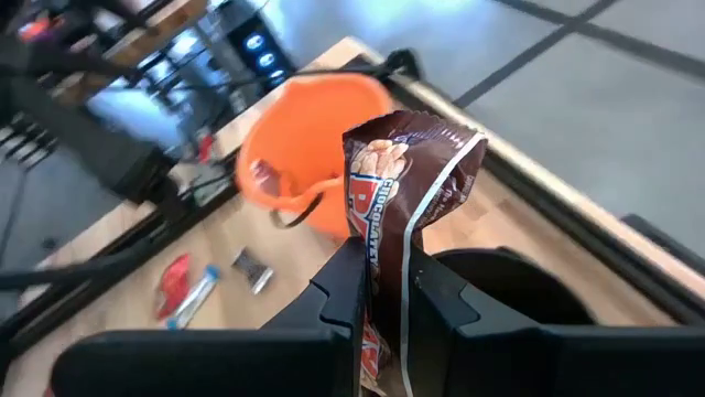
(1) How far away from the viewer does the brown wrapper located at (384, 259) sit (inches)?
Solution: From the viewpoint of this photo, the brown wrapper located at (384, 259) is 3.6 in away.
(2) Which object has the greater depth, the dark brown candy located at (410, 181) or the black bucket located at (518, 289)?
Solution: Looking at the dark brown candy located at (410, 181) and the black bucket located at (518, 289), the one further back is the black bucket.
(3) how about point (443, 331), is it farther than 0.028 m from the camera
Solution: Yes.
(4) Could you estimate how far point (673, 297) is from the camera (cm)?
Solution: Along the camera's viewing axis, point (673, 297) is 26.9 cm out.
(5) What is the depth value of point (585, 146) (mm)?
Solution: Relative to the camera, point (585, 146) sits at a depth of 1254 mm.
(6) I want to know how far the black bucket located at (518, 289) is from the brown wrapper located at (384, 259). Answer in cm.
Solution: distance from the black bucket located at (518, 289) to the brown wrapper located at (384, 259) is roughly 20.2 cm
